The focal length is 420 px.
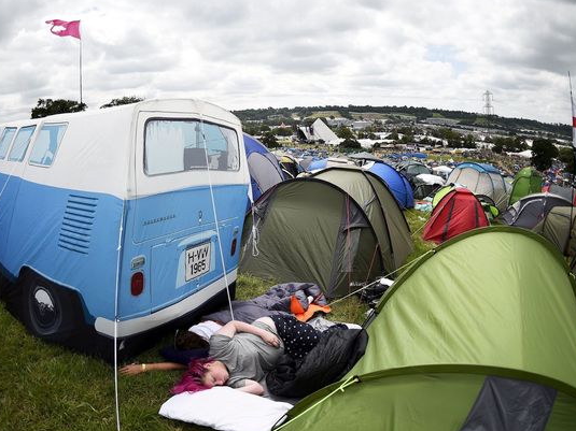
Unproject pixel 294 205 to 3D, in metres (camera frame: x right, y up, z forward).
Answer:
(0.11, 0.17, 7.50)

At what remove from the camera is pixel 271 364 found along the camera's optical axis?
4174 millimetres

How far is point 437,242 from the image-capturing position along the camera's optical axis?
40.9 feet

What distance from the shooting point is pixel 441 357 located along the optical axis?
2.60 metres

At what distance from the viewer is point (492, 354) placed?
99.2 inches

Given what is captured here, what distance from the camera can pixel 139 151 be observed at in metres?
3.73

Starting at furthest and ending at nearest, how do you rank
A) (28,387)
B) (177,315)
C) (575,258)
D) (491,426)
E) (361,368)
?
(575,258)
(177,315)
(28,387)
(361,368)
(491,426)

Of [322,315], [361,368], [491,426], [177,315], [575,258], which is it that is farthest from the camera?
[575,258]

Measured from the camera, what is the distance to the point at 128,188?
11.8 feet

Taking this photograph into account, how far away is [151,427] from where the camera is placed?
340 centimetres

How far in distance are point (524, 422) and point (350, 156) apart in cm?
3248

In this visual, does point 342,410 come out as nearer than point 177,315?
Yes

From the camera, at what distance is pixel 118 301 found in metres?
3.72

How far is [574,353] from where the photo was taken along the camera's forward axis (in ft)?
9.19

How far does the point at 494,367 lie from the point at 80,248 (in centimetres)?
344

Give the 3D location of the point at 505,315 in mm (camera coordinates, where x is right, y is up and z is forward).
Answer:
(1458, -672, 2836)

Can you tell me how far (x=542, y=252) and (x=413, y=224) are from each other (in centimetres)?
1168

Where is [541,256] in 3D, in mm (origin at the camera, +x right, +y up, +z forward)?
(2304, -373, 3861)

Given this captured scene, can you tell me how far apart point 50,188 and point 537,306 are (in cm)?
443

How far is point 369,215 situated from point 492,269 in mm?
4768

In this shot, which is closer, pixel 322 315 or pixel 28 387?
pixel 28 387

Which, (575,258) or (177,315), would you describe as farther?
(575,258)

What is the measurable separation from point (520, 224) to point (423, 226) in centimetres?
288
